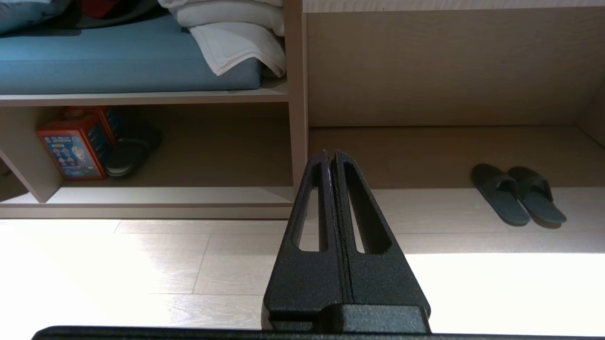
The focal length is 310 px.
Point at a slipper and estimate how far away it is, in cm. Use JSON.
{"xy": [494, 183], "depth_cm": 101.5}
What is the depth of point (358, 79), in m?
1.22
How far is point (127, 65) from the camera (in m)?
0.69
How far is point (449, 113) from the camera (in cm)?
129.2
